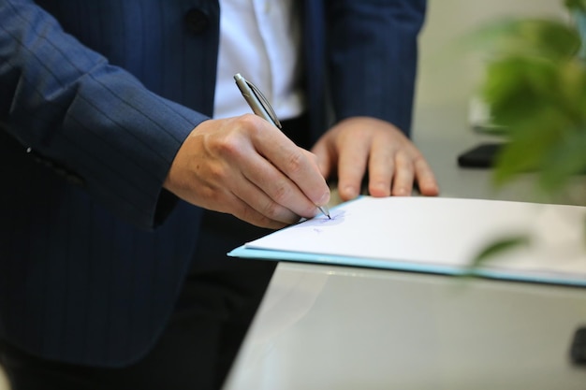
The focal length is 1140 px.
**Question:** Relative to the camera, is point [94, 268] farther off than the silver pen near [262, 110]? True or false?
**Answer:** True

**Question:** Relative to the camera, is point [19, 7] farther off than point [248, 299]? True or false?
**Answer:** False

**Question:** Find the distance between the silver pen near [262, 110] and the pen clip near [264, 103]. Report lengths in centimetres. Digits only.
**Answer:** 2

